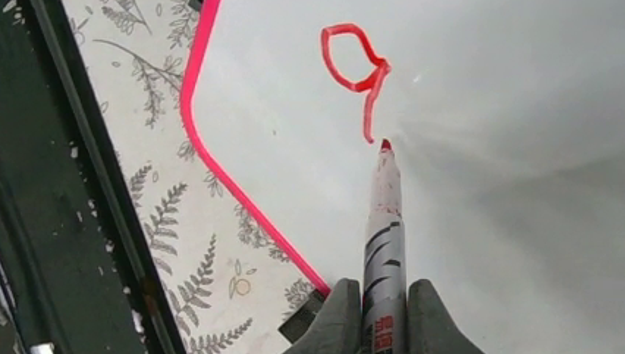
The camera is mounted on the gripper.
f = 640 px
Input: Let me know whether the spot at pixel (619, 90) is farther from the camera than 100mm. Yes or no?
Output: yes
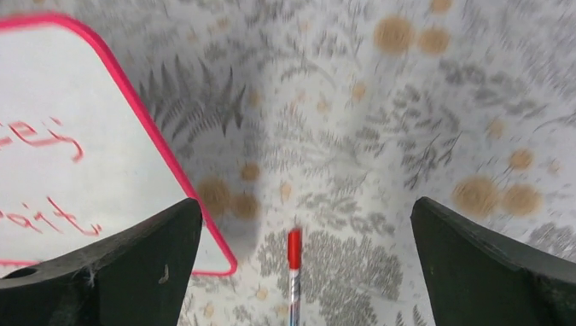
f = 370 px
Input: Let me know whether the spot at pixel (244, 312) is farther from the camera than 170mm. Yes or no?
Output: yes
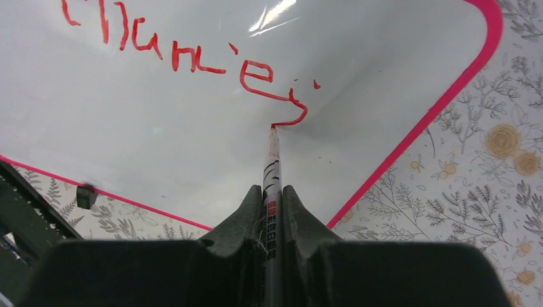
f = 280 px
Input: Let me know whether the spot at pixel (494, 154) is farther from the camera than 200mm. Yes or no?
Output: yes
